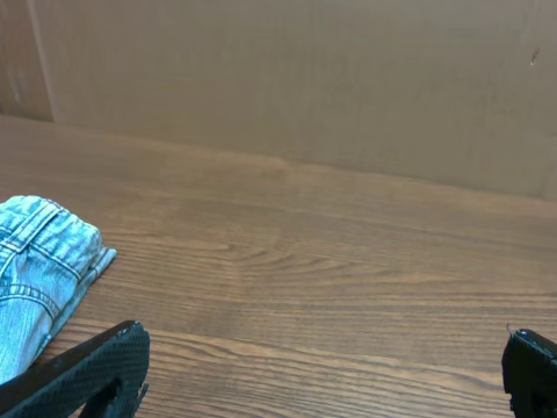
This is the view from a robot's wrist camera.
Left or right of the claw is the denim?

left

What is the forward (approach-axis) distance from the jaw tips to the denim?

Approx. 152 mm.

